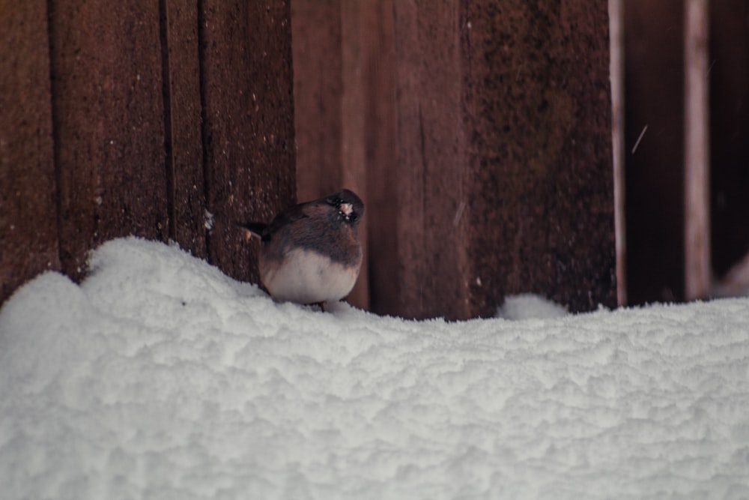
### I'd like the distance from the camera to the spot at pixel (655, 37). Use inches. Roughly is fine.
41

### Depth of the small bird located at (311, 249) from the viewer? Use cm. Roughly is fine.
82

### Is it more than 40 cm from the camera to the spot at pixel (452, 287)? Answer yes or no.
yes

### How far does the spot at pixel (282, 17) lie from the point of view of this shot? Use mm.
912

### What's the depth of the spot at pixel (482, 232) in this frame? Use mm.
892

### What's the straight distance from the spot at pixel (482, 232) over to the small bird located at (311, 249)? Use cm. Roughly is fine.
14

